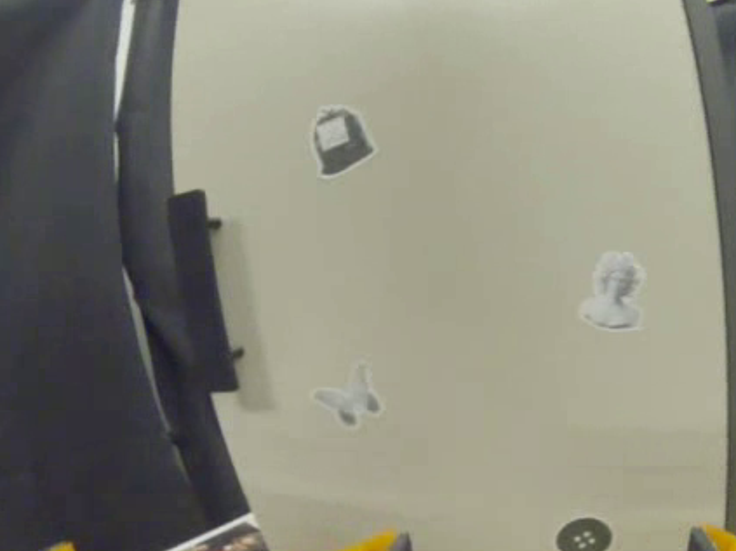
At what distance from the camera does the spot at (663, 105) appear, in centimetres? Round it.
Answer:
Approximately 21 centimetres
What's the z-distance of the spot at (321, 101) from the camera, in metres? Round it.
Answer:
Approximately 0.26 metres
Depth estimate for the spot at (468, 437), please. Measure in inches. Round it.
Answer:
Approximately 10 inches
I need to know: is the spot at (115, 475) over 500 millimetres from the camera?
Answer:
Yes
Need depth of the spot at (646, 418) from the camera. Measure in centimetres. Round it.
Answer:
Approximately 22 centimetres
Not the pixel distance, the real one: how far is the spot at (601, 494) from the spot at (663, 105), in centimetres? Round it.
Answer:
Approximately 21 centimetres
